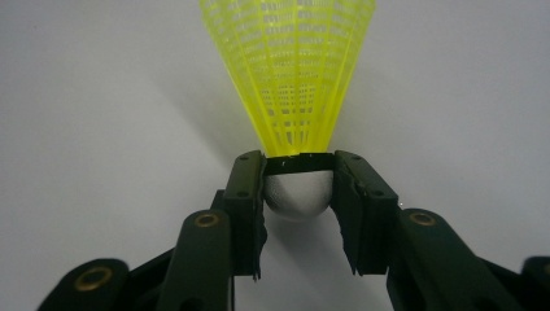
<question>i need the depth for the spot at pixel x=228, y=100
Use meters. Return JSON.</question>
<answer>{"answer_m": 0.141}</answer>
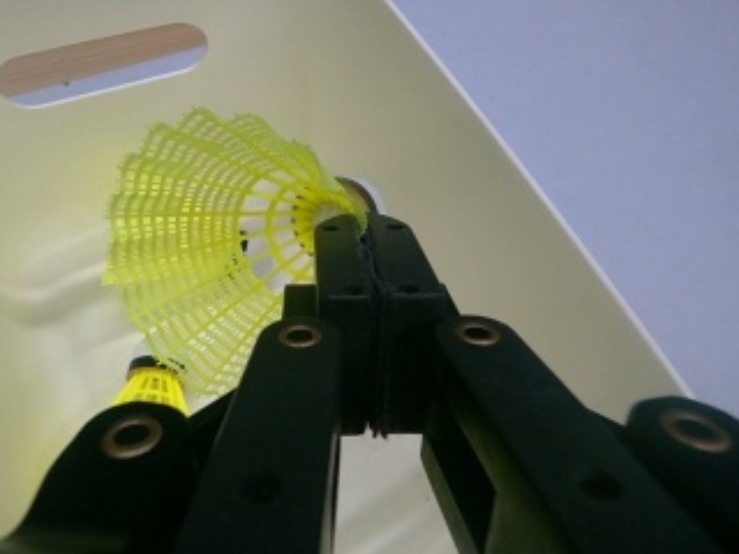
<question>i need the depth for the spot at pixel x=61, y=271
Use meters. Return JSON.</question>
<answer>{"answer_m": 0.247}</answer>
